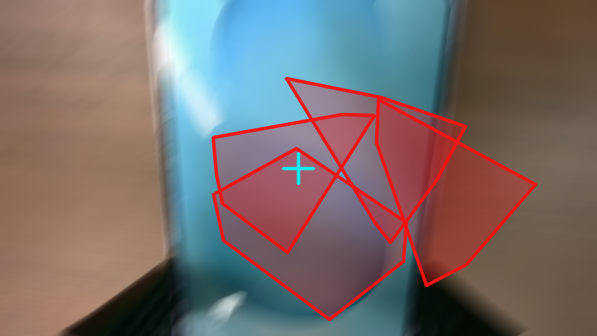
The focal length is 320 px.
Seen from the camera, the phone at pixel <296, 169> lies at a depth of 7.8 centimetres.
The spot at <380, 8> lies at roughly 7.0 centimetres from the camera.
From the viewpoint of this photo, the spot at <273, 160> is 7.8 centimetres away.
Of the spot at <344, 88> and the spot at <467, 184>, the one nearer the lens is the spot at <344, 88>.
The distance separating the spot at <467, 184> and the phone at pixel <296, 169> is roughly 9.0 centimetres.
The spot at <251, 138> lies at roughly 7.7 centimetres from the camera.
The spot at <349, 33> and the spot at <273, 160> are 3.4 centimetres apart.
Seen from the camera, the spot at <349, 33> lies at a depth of 7.1 centimetres.
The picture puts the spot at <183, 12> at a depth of 7.0 centimetres.
